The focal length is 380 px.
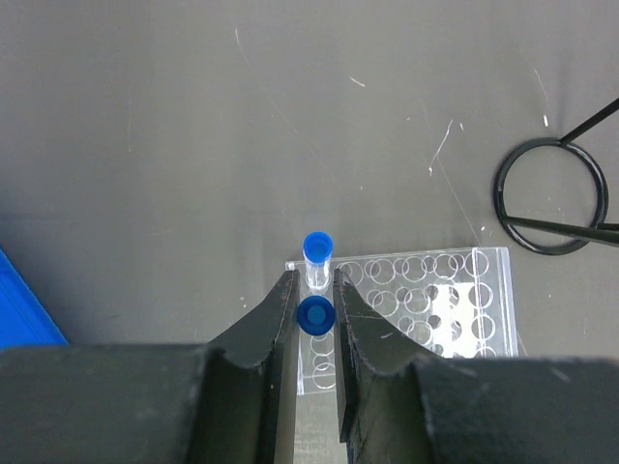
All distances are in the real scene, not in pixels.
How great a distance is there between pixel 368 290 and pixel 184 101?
0.173m

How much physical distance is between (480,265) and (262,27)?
0.212 m

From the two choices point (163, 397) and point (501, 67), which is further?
point (501, 67)

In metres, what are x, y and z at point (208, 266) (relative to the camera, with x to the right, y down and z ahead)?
(-0.069, 0.022, 0.247)

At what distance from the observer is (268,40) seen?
256mm

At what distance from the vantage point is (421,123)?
26.0 centimetres

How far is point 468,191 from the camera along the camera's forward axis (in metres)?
0.260

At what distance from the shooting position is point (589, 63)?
270mm

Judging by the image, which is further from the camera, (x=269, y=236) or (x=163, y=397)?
(x=269, y=236)

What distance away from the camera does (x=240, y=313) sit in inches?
9.72

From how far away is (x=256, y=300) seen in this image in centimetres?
24.8

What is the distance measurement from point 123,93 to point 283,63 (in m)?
0.109

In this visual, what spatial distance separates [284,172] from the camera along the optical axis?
0.253 metres

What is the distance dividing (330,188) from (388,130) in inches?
2.22

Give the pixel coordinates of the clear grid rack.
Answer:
(426,301)

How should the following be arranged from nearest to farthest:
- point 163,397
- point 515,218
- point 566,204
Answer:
point 163,397 < point 515,218 < point 566,204

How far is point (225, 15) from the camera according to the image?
255 mm

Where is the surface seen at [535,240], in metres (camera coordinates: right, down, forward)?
(0.153, 0.005, 0.260)

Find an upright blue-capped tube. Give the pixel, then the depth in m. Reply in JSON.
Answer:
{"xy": [316, 316], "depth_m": 0.126}
